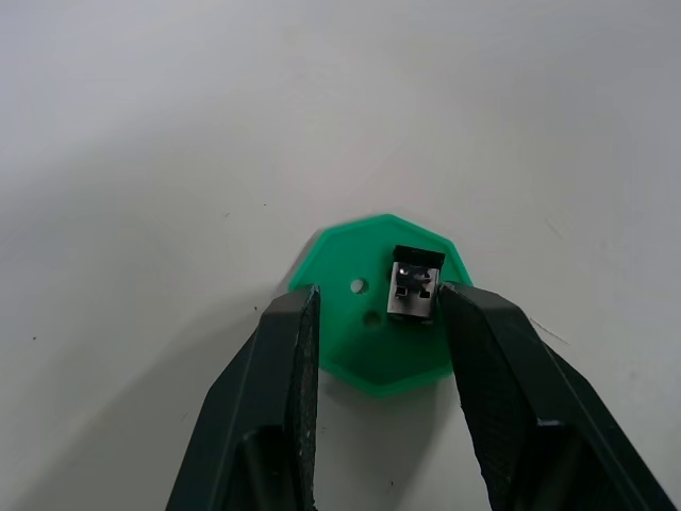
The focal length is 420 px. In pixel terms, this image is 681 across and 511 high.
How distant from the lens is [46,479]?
94mm

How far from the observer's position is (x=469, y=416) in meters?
0.081

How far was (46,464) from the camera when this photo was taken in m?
0.095

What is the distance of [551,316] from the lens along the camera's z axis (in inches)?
4.42

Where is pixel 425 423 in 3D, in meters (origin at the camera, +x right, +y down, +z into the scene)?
(0.019, 0.039, 0.097)

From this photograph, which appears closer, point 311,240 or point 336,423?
point 336,423

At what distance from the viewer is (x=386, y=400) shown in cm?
10.0

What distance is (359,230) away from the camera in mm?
118

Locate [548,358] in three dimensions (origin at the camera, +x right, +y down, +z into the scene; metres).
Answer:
(0.033, 0.016, 0.066)

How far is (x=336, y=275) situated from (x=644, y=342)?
0.084 meters

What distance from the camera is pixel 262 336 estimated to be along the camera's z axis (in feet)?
0.230

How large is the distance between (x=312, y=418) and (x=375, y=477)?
0.086 ft

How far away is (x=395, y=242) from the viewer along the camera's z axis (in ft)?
0.381

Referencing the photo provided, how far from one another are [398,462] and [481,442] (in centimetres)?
2.6

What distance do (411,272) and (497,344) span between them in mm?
40

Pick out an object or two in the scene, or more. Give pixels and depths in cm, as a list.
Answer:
- small metal receiver [416, 286]: 10.4 cm

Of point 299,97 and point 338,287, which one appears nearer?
point 338,287

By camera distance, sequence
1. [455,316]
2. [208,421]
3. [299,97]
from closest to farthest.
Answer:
[208,421], [455,316], [299,97]
